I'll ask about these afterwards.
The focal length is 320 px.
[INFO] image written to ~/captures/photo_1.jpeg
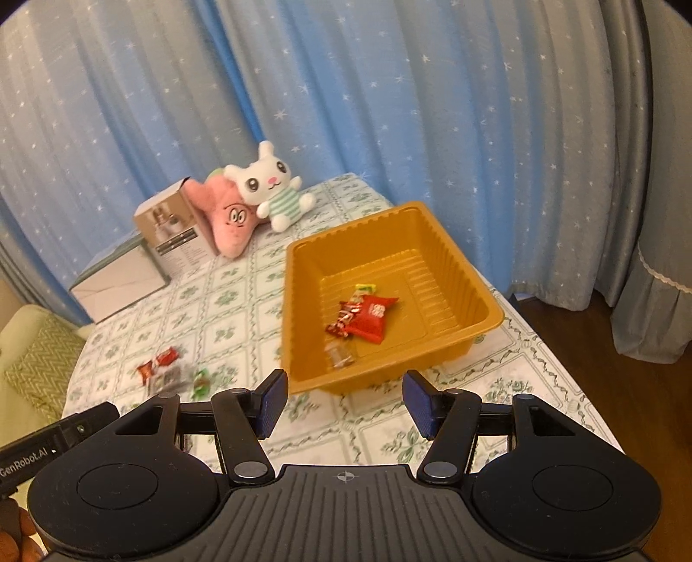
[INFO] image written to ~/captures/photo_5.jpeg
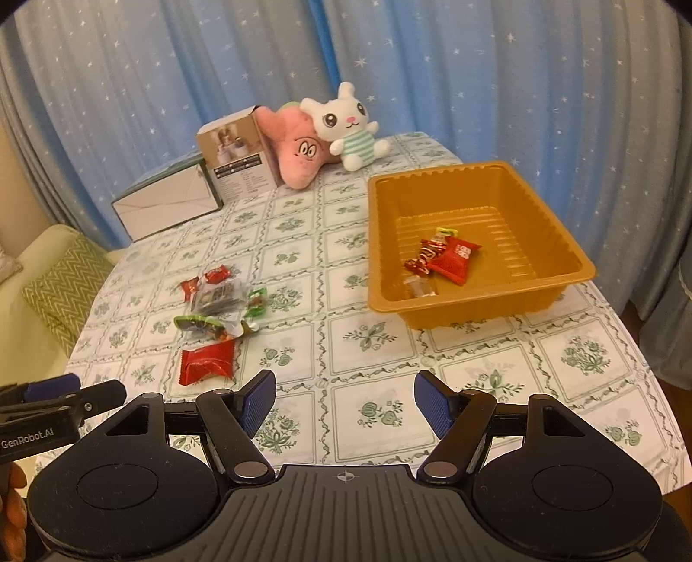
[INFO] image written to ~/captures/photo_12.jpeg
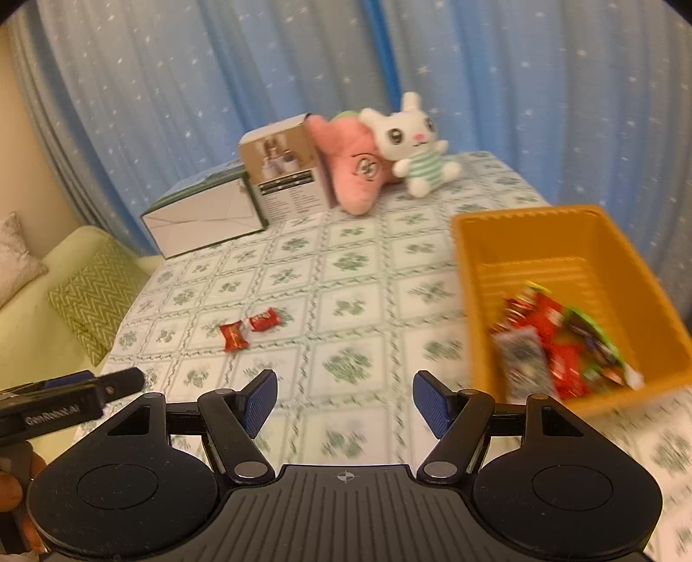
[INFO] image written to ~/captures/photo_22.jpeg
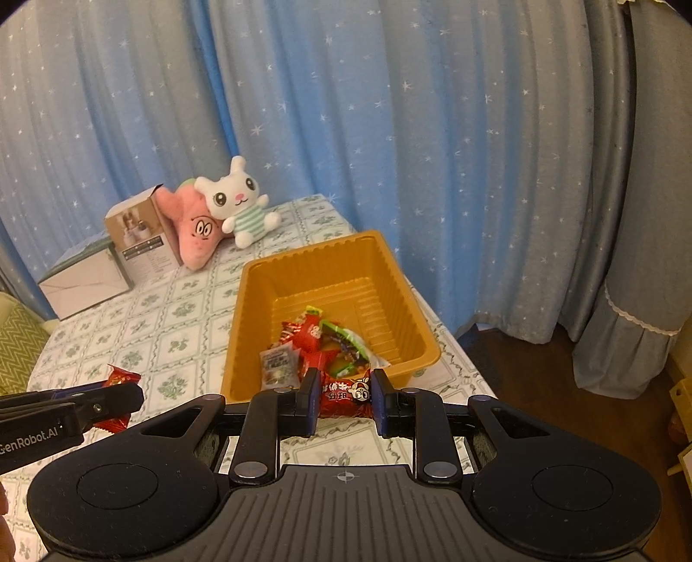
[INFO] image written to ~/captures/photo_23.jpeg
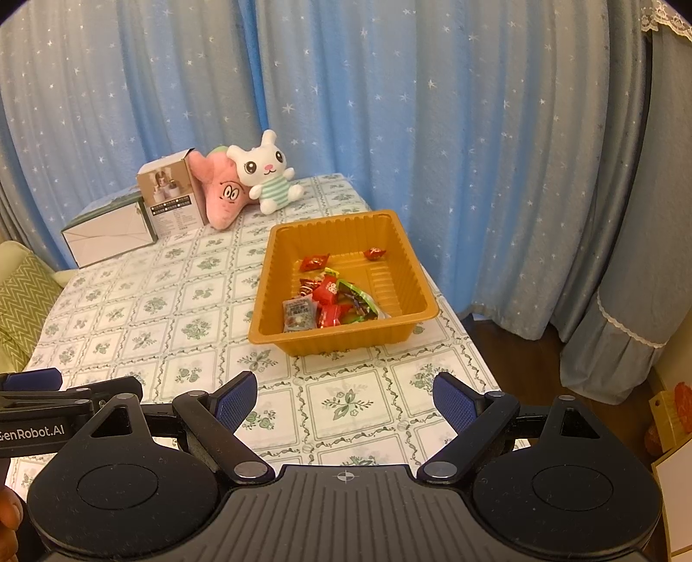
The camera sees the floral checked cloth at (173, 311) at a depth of 499 millimeters.
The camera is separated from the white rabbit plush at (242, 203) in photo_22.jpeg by 625 millimeters.
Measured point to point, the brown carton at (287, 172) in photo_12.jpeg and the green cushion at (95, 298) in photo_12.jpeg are 984 millimeters apart.
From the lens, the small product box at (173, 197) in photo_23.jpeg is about 666 millimeters away.
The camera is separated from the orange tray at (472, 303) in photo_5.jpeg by 270 millimeters.
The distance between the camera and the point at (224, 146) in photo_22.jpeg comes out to 734 millimeters.
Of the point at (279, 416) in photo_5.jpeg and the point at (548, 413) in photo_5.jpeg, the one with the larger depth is the point at (279, 416) in photo_5.jpeg.
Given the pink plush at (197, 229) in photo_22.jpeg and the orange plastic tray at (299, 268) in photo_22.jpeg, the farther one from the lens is the pink plush.
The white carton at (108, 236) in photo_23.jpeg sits 652 millimeters from the camera.
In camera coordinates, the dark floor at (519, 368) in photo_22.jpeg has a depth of 1150 millimeters.
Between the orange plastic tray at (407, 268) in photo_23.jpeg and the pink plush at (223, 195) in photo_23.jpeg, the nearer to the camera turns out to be the orange plastic tray.
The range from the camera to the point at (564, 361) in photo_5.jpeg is 246 millimeters.
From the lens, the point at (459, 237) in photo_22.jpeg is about 1007 millimeters away.
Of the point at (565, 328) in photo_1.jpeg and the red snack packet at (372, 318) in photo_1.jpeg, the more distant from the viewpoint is the point at (565, 328) in photo_1.jpeg.
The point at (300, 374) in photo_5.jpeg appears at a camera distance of 315 millimeters.
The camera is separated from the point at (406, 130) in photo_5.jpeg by 770 millimeters.
